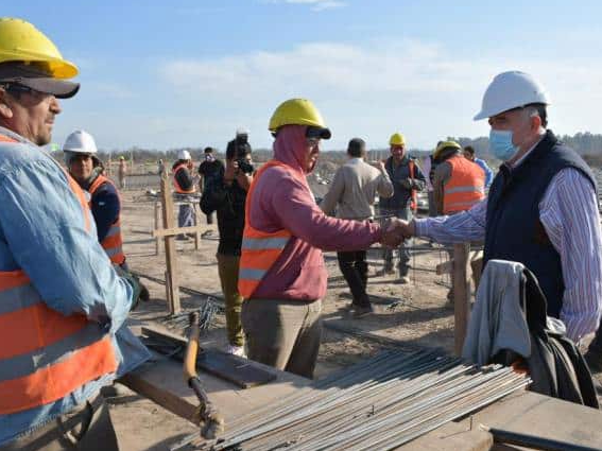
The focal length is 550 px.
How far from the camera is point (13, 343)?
183cm

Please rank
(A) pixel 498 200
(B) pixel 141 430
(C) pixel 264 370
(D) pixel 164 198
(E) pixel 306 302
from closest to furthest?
1. (C) pixel 264 370
2. (A) pixel 498 200
3. (E) pixel 306 302
4. (B) pixel 141 430
5. (D) pixel 164 198

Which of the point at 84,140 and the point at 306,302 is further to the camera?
the point at 84,140

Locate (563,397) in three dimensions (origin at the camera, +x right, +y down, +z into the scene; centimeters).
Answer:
(108, 71, 227)

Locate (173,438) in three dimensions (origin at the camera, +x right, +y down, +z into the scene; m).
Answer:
(-1.04, 1.74, 4.52)

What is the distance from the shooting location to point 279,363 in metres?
3.46

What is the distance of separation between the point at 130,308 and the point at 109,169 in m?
40.1

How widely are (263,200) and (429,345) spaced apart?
12.6 feet

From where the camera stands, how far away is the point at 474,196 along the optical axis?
7.56 metres

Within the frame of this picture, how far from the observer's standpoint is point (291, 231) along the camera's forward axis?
3.35 m

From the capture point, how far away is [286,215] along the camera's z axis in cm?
330

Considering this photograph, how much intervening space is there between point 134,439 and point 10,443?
2.76 meters

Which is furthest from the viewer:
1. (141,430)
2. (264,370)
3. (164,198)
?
(164,198)

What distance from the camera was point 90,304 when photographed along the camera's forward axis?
1861mm

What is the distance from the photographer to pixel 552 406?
1931 millimetres

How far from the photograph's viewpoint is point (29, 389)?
6.14 feet

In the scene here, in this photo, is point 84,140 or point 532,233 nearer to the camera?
point 532,233

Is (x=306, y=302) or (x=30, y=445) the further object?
(x=306, y=302)

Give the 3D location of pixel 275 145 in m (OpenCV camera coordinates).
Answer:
(-0.17, -0.53, 3.65)

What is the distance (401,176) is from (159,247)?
6.59 metres

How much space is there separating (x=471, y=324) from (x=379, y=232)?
4.21 ft

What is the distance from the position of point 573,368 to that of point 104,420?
77.0 inches

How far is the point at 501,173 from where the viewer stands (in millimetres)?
2882
